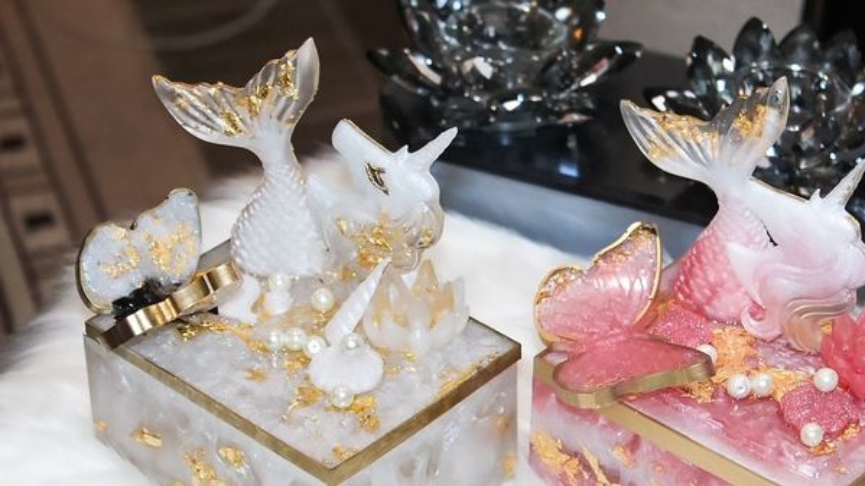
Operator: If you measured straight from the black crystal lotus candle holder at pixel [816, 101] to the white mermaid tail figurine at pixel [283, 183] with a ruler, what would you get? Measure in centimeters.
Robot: Approximately 28.7cm
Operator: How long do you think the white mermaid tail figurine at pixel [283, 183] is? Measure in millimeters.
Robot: Approximately 93mm
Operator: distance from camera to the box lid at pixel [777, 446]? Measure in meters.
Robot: Approximately 0.833m
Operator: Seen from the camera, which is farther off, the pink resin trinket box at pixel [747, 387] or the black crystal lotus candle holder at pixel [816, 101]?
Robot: The black crystal lotus candle holder
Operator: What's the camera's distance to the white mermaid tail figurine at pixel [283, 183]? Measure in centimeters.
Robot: Approximately 89.0cm
